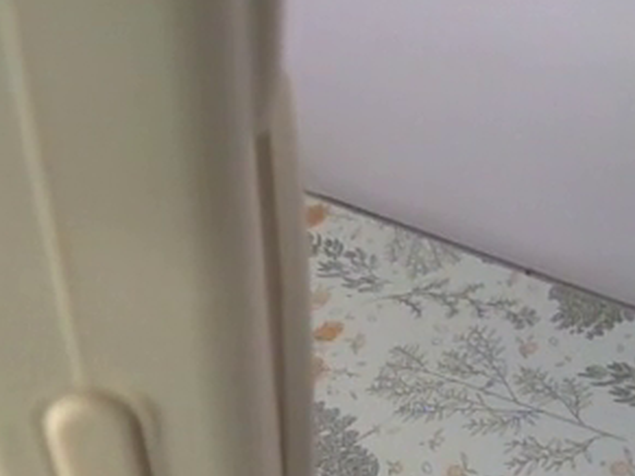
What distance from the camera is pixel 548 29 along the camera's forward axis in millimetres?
477

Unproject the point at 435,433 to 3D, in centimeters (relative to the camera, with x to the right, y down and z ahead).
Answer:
(6.9, 11.6, 55.2)

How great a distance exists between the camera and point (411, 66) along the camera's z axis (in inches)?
22.84

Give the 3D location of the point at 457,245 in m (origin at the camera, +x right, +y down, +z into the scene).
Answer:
(0.097, 0.007, 0.677)

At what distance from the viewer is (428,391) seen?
0.58 meters

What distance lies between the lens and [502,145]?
1.866 feet

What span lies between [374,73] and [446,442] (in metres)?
0.24

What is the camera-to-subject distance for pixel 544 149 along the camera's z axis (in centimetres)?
54.1

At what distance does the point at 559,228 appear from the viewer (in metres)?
0.58

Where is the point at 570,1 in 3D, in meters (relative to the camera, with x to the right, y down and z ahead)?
(0.115, -0.107, 0.453)

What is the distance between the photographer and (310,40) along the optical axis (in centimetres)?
64.5

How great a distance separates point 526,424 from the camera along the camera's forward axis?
53.3cm

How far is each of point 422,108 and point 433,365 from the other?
161mm

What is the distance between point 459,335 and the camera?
0.61 meters
